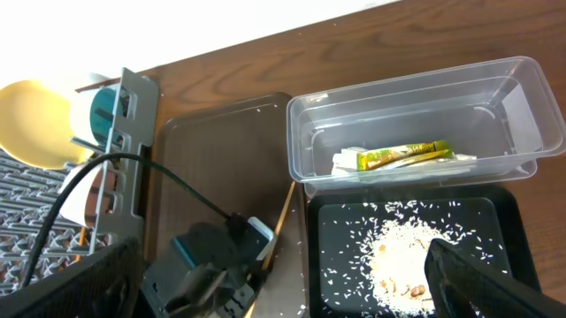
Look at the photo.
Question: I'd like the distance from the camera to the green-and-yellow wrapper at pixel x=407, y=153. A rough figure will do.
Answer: 41 cm

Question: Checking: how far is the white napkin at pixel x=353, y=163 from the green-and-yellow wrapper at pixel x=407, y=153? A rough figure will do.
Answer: 8 cm

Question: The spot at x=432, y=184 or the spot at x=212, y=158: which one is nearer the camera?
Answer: the spot at x=432, y=184

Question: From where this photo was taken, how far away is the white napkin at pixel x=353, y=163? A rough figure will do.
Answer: 44 cm

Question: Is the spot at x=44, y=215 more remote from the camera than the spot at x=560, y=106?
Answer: yes

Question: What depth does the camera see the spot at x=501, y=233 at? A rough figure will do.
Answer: 38 cm

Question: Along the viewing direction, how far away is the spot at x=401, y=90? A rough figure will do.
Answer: 42 cm

